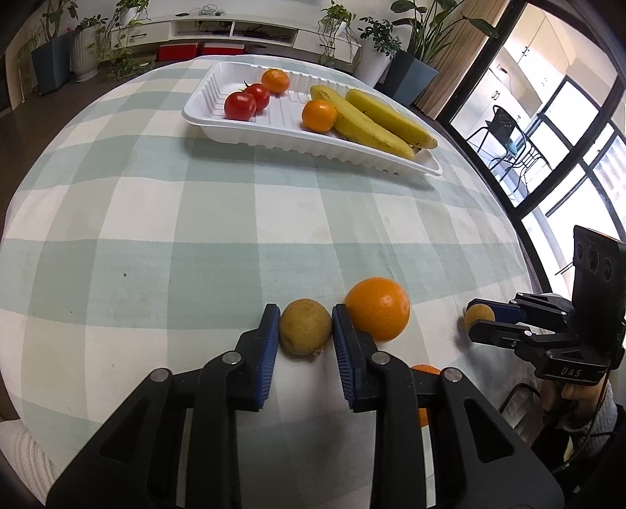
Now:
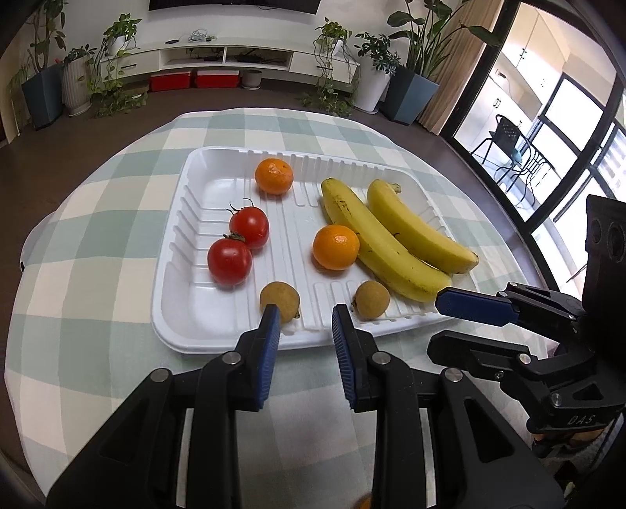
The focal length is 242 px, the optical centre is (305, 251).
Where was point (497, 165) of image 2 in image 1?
[492, 156]
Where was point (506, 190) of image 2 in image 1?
[499, 179]
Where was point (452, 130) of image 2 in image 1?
[448, 117]
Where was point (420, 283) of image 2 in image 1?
[384, 140]
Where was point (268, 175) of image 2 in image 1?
[271, 78]
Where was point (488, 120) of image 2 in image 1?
[486, 110]
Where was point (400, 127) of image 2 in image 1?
hidden
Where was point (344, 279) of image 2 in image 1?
[323, 138]
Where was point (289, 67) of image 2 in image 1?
[293, 44]
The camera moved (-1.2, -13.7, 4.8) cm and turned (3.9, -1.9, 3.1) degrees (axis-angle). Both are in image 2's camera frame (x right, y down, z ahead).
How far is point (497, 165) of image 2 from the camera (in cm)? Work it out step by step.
In image 1: (492, 156)
Lens distortion: too large to triangulate
Depth by eye ≈ 216.6 cm
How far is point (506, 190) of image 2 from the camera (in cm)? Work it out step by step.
In image 1: (499, 179)
Lens distortion: too large to triangulate
Depth by eye ≈ 203.1 cm
